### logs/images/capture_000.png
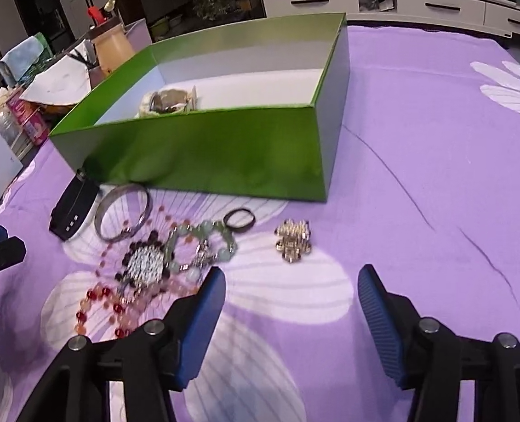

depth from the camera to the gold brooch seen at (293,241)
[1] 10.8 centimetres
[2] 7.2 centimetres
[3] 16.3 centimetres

3

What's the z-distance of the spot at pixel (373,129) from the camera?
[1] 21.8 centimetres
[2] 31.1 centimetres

1

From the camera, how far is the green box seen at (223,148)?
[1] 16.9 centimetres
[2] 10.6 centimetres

1

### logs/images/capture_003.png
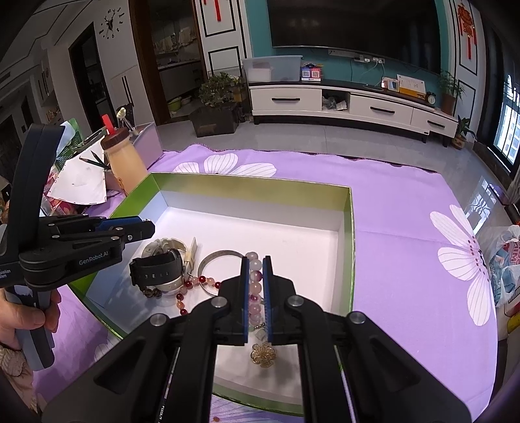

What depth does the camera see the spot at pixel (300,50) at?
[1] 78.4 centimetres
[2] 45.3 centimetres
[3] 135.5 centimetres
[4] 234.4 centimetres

3

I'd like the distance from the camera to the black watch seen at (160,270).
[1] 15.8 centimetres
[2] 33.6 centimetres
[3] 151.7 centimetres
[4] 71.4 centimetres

1

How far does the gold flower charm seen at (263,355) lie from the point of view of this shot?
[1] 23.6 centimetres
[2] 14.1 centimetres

2

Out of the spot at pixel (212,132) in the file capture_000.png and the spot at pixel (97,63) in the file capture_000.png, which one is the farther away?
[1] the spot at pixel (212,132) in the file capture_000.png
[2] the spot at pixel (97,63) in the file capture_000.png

2

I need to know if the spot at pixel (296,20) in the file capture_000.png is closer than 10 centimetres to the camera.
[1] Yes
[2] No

2

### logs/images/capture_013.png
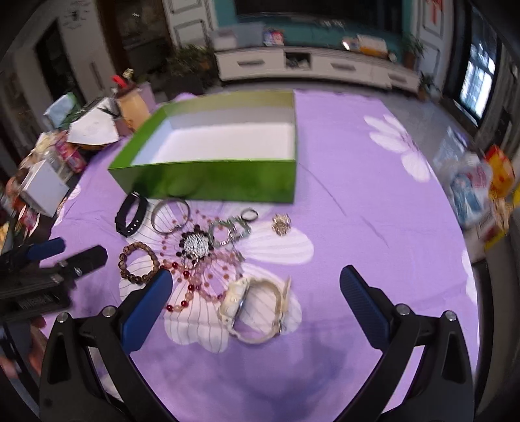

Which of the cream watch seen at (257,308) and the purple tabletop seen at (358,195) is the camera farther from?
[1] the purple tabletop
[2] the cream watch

1

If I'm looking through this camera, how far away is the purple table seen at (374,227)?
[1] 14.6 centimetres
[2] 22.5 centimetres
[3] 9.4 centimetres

2

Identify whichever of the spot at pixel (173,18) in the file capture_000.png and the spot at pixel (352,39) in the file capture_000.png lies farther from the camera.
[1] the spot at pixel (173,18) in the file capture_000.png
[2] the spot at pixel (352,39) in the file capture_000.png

1

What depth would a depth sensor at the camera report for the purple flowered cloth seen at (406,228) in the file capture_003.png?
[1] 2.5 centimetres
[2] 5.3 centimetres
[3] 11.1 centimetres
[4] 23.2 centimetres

4

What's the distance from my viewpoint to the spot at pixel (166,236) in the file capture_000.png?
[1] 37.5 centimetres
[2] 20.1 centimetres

2

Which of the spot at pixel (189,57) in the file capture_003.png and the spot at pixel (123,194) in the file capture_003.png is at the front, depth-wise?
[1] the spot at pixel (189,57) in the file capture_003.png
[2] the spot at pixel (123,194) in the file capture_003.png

2

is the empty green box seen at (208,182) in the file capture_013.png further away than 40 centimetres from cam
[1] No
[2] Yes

1

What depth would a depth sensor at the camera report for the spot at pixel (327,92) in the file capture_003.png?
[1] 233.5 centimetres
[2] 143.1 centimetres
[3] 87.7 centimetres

2

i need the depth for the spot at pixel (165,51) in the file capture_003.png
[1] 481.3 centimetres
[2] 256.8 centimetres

2

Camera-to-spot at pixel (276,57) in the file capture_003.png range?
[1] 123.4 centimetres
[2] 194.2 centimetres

1

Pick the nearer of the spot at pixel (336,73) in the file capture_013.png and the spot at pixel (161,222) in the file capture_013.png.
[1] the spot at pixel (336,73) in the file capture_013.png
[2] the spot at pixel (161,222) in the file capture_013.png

2

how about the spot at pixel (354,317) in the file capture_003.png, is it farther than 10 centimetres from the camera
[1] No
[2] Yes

1

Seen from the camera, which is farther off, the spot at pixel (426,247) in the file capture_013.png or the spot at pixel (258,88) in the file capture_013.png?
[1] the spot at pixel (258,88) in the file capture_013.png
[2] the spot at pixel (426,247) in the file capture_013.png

1

